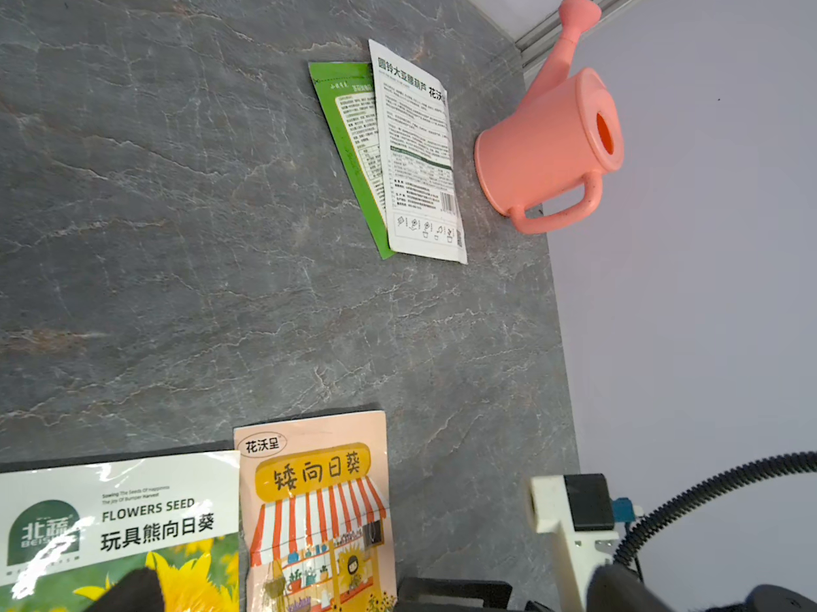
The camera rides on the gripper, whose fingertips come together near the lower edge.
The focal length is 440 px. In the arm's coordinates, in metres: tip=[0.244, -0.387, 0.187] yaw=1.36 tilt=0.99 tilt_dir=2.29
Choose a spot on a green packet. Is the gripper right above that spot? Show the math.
Green packet: pixel (340, 79)
Going straight down, the gripper lands at: (133, 527)
Gap right in the picture ≈ 0.108 m
Gap up in the picture ≈ 0.311 m
Picture right, in the arm's axes = (cos(yaw), sin(yaw)) = (cos(1.36), sin(1.36)) = (0.209, 0.978)
Picture up, in the arm's axes = (-sin(yaw), cos(yaw)) = (-0.978, 0.209)
Move = gap right × picture right + gap up × picture up = 0.108 × (0.209, 0.978) + 0.311 × (-0.978, 0.209) = (-0.282, 0.171) m
New position = tip + move = (0.244, -0.387) + (-0.282, 0.171) = (-0.038, -0.216) m
Distance to move = √((-0.282)² + 0.171²) = 0.330 m
Lined up (within 0.02 m)? 0.330 ≥ 0.02, so no
